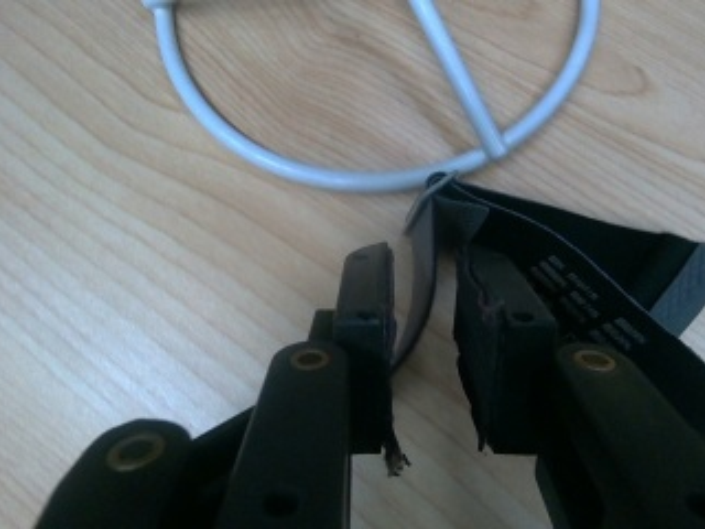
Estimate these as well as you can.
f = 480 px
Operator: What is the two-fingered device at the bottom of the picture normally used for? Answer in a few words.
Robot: Grasping and holding objects
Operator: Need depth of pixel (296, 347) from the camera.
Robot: approximately 0.076 m
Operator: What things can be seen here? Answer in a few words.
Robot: Gripper jaws, dark strap, pale curved frame, wood-grain surface
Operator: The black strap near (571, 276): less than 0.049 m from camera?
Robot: no
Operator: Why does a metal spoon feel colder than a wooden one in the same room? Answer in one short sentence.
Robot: Metal conducts heat away from your hand faster than wood does.
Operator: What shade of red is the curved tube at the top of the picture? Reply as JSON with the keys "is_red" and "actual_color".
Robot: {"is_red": false, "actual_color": "pale bluish white"}
